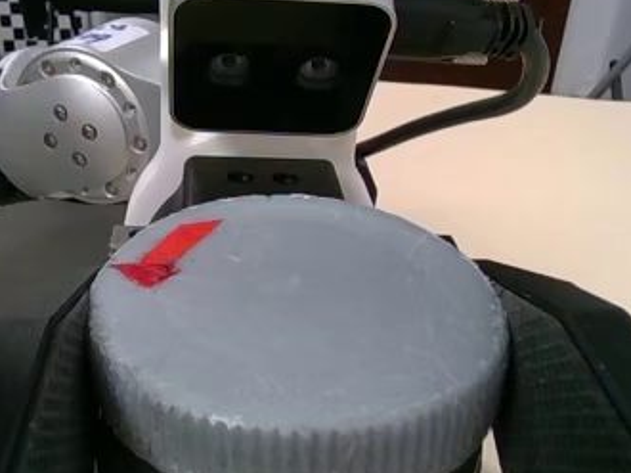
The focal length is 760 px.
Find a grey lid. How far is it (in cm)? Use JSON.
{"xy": [316, 355], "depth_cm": 8.0}
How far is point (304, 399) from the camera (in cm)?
7.4
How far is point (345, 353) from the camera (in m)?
0.08
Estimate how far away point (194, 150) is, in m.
0.17
